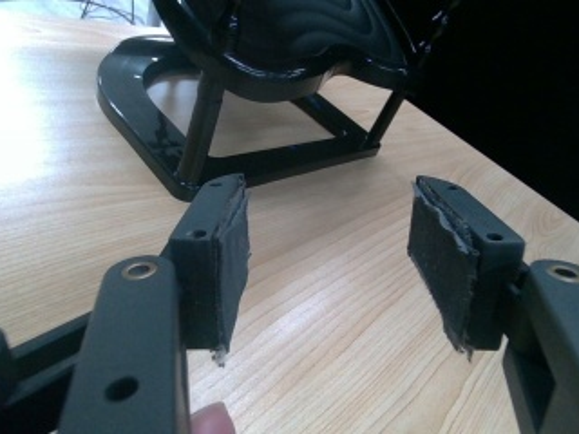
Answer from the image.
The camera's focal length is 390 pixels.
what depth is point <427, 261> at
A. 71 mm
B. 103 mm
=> B. 103 mm
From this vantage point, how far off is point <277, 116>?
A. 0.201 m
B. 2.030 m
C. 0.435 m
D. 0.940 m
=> C. 0.435 m
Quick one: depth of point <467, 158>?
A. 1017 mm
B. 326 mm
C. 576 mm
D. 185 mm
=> C. 576 mm
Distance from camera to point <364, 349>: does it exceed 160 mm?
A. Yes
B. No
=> A. Yes
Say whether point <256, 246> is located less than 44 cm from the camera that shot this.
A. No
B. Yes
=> B. Yes
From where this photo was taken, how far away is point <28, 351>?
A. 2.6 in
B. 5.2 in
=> A. 2.6 in
